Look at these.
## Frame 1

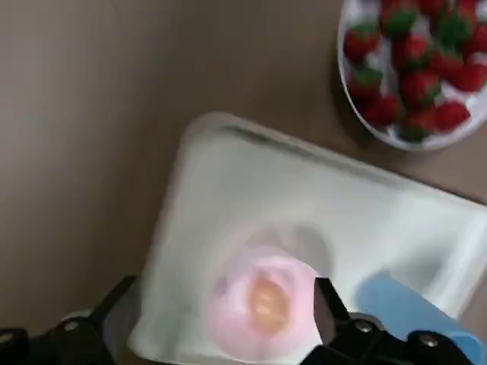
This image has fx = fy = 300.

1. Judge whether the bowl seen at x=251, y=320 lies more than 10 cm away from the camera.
Yep.
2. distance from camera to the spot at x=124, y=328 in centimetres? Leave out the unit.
12.2
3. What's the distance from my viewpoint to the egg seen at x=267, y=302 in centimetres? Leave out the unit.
30.9
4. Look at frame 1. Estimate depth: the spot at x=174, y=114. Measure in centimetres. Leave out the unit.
25.2
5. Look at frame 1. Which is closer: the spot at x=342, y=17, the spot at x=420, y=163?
spot at x=342, y=17
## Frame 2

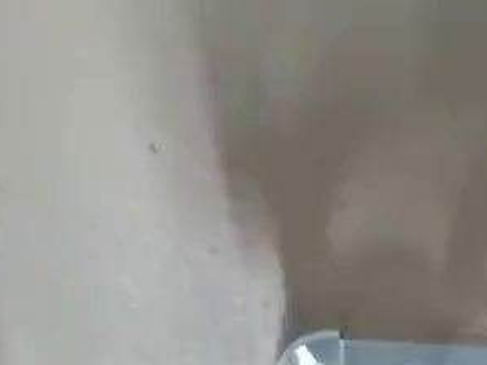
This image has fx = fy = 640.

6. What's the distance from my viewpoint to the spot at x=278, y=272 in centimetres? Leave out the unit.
19.9
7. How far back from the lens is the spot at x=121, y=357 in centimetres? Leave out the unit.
21.8
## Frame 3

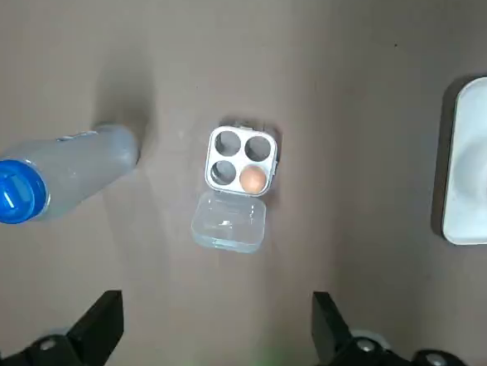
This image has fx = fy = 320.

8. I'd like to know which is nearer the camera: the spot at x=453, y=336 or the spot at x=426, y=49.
spot at x=426, y=49
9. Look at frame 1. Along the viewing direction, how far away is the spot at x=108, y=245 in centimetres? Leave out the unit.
27.5
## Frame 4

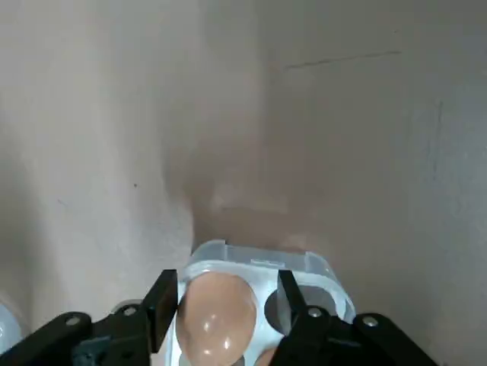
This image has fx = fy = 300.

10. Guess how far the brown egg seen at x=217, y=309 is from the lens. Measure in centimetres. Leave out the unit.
13.5
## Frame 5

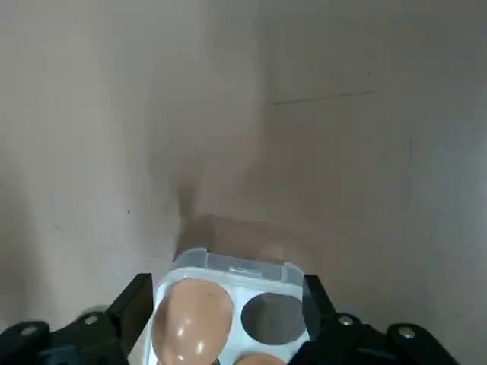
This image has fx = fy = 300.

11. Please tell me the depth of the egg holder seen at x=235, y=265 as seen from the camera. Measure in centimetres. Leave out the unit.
18.6
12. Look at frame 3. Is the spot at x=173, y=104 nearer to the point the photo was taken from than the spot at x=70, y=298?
Yep.
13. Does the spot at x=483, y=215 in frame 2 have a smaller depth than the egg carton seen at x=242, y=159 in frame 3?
Yep.
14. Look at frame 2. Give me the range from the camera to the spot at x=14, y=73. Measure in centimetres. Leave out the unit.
20.3
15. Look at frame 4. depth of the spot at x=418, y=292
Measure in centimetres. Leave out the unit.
19.7
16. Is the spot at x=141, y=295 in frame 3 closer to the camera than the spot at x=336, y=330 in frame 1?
Nope.
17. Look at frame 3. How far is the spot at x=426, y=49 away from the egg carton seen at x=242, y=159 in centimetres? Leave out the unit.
31.4
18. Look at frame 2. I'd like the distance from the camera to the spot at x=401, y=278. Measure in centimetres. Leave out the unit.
19.0
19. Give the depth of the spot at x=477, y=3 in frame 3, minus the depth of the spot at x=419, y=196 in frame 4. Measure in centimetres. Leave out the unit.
28.2
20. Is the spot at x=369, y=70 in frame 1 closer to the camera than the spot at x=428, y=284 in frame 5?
Nope.
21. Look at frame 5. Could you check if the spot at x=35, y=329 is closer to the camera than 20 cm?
Yep.
